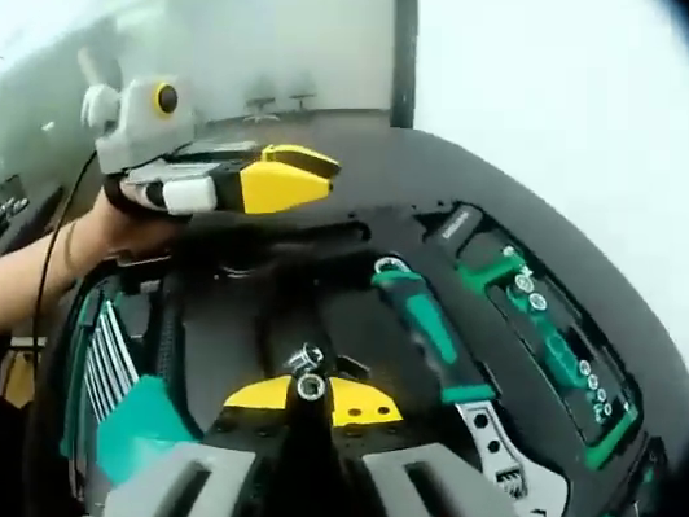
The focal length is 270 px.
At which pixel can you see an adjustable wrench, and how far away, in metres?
(440, 345), 0.131 metres

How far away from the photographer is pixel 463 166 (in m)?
0.441

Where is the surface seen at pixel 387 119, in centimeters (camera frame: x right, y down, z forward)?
(13.5, -40.1, 71.9)

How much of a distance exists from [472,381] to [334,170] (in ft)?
0.493

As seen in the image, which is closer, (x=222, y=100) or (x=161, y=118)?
(x=161, y=118)

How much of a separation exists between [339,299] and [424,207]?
0.133m

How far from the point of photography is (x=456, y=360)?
124mm

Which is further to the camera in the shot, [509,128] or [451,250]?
[509,128]

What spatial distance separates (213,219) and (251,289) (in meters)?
0.093

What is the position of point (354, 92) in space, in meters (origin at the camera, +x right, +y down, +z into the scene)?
(0.037, -0.444, 0.639)

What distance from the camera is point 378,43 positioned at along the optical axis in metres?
0.559

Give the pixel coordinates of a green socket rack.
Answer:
(551, 345)

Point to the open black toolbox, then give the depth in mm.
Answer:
(330, 332), 136 mm

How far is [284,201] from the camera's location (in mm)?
146

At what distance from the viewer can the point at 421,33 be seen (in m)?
0.510

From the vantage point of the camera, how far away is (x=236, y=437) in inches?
2.38

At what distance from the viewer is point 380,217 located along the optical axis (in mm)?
223

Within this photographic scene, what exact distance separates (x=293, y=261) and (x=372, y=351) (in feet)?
0.262

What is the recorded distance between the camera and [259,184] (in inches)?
5.49

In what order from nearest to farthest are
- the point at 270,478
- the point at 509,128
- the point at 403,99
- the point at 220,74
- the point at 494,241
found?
the point at 270,478 → the point at 494,241 → the point at 509,128 → the point at 220,74 → the point at 403,99
